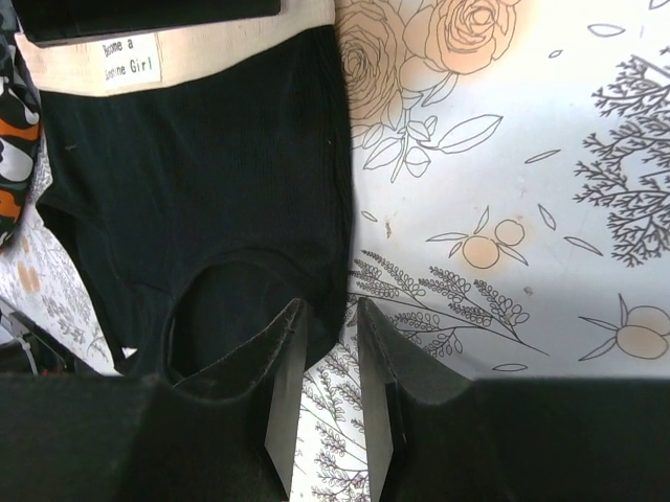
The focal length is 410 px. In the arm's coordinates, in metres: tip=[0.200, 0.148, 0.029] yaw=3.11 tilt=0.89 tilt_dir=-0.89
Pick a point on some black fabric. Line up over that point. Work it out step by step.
Black fabric: pixel (196, 204)
Where the gripper would land: (361, 295)
Gap right in the image: about -0.099 m
Gap up in the image: about 0.030 m
Image right, in the arm's axes = (cos(yaw), sin(yaw)) = (cos(3.11), sin(3.11)) = (-1.000, 0.032)
Image up, in the arm's axes = (-sin(yaw), cos(yaw)) = (-0.032, -1.000)
Move = gap right * image right + gap up * image up = -0.099 * (-1.000, 0.032) + 0.030 * (-0.032, -1.000) = (0.098, -0.033) m
New position = tip + move = (0.200, 0.148) + (0.098, -0.033) = (0.298, 0.115) m
Length of the move = sqrt(0.098^2 + (-0.033)^2) = 0.103 m
Already lined up (within 0.02 m)? 0.103 >= 0.02, so no
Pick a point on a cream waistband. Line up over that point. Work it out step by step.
Cream waistband: pixel (131, 63)
Where the gripper would land: (361, 295)
Gap right in the image: about -0.143 m
Gap up in the image: about 0.102 m
Image right, in the arm's axes = (cos(yaw), sin(yaw)) = (cos(3.11), sin(3.11)) = (-1.000, 0.032)
Image up, in the arm's axes = (-sin(yaw), cos(yaw)) = (-0.032, -1.000)
Move = gap right * image right + gap up * image up = -0.143 * (-1.000, 0.032) + 0.102 * (-0.032, -1.000) = (0.140, -0.107) m
New position = tip + move = (0.200, 0.148) + (0.140, -0.107) = (0.340, 0.041) m
Length of the move = sqrt(0.140^2 + (-0.107)^2) = 0.176 m
Already lined up (within 0.02 m)? 0.176 >= 0.02, so no
